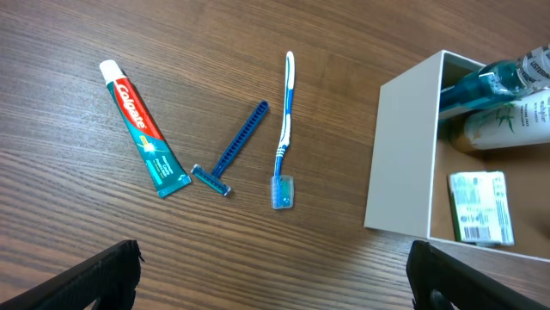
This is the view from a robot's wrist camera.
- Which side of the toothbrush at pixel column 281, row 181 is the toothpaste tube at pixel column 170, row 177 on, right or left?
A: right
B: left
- B: left
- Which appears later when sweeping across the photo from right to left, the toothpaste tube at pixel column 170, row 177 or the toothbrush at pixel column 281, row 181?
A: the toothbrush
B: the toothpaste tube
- B: the toothpaste tube
